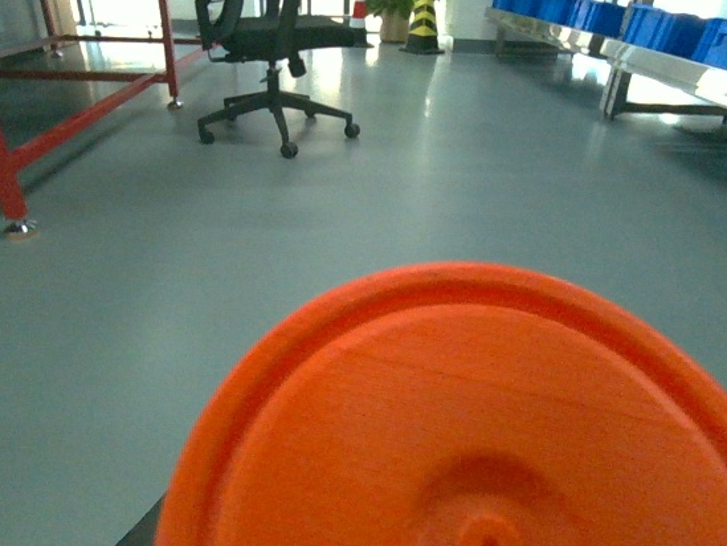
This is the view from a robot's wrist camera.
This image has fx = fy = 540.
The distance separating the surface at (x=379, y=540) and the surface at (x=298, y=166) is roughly 74.1 inches.
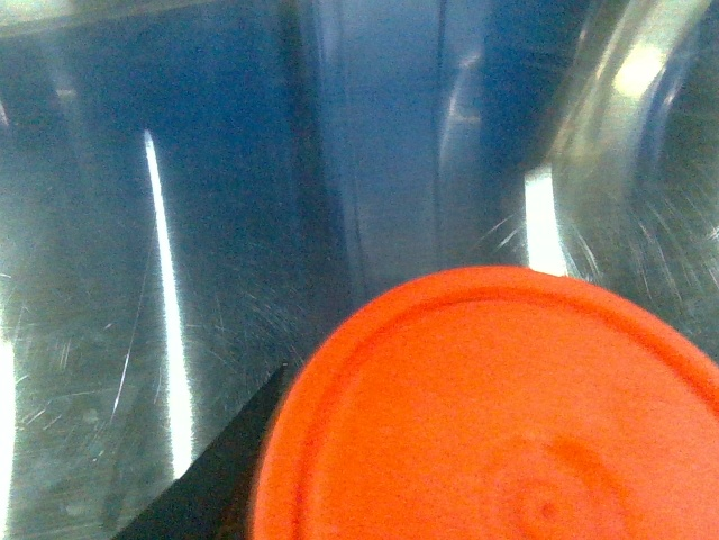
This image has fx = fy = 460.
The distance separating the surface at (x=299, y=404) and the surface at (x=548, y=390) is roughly 1.3 inches.
